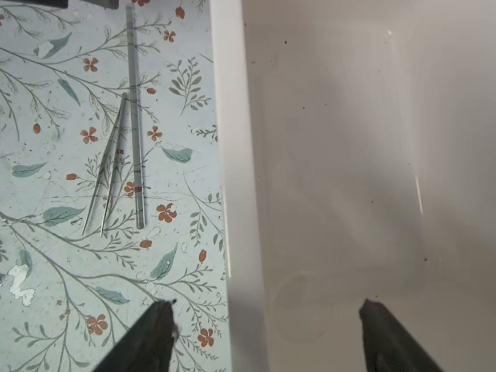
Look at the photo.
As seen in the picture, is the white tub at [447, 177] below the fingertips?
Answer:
No
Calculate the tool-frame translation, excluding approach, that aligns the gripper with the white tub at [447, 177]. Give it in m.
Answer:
Right by 0.177m / down by 0.066m
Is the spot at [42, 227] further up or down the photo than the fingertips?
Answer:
Up
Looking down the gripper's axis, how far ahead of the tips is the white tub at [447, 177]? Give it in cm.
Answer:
18.3cm
